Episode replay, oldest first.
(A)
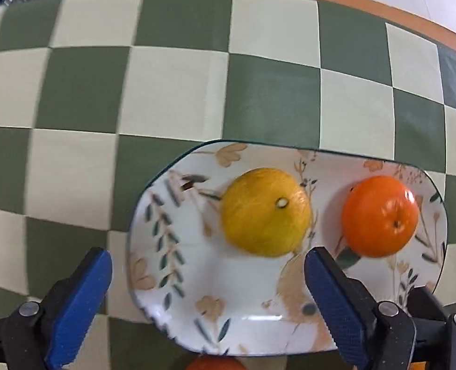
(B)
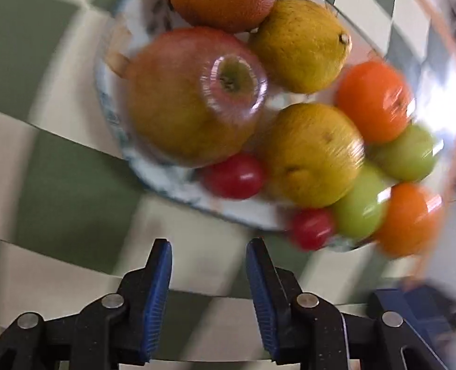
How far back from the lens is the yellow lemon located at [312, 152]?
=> around 151 millimeters
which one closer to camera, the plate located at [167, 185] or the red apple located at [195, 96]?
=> the red apple
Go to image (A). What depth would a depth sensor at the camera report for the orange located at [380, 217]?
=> around 185 millimeters
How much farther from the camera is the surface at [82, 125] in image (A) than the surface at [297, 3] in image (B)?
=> 68 millimeters
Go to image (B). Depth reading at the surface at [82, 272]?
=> around 163 millimeters
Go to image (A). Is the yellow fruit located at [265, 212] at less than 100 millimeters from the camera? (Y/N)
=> N
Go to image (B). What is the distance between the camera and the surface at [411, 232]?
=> around 196 millimeters
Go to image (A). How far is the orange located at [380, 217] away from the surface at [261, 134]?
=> around 109 millimeters
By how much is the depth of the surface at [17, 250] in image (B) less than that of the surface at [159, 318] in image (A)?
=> 44 millimeters
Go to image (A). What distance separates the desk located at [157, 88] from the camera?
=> around 207 millimeters
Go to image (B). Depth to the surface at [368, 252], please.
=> around 291 millimeters
